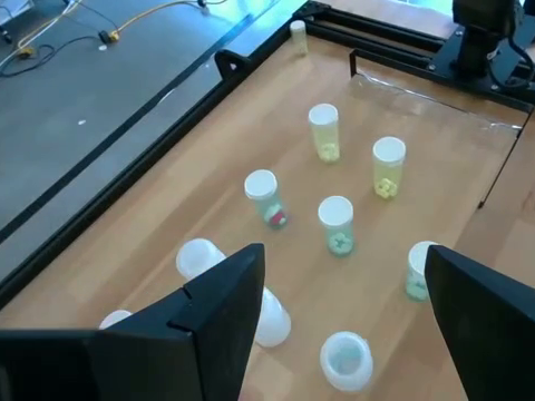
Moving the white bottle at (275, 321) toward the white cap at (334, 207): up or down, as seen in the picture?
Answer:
up
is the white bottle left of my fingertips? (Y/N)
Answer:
Y
